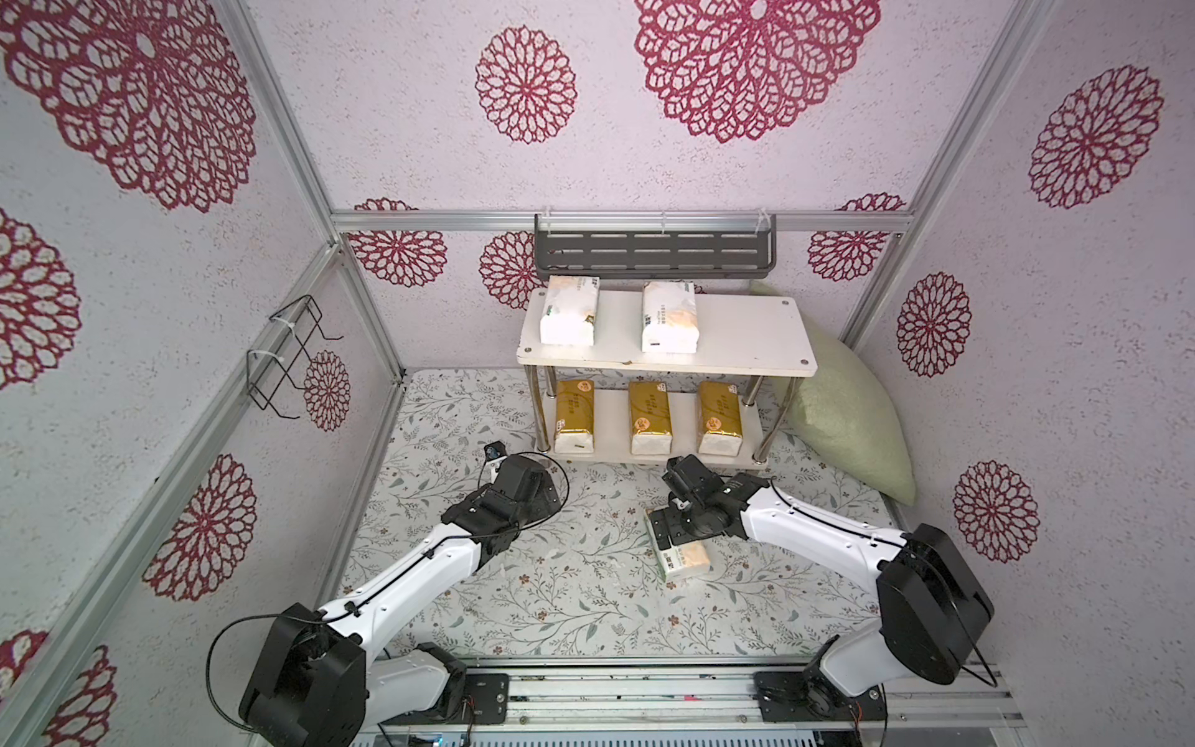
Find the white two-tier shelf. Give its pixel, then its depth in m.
(724, 402), 0.986 m
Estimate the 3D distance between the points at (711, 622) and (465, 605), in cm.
45.1
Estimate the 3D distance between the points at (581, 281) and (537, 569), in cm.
54.9
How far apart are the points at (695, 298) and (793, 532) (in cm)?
42.5
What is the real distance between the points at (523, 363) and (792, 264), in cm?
68.2
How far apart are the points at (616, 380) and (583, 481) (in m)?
0.323
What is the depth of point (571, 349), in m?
0.790
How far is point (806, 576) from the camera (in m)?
0.889
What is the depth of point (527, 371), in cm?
81.3
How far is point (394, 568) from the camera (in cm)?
50.5
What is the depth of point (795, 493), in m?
1.005
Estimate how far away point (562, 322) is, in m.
0.757
